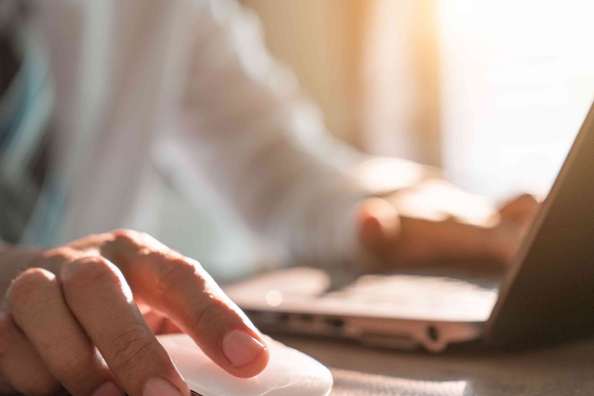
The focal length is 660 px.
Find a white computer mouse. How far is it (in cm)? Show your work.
Location: (255, 390)
Edges: (178, 368), (331, 389)
Apparent size = √((331 − 178)² + (389 − 368)²) = 154 px
True size ≈ 6.0 cm
Distance from the camera = focal length × true size / apparent size = 660 × 6.0 / 154 = 25.7 cm
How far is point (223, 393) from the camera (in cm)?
25.1
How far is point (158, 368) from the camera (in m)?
0.26
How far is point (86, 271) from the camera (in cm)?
28.7
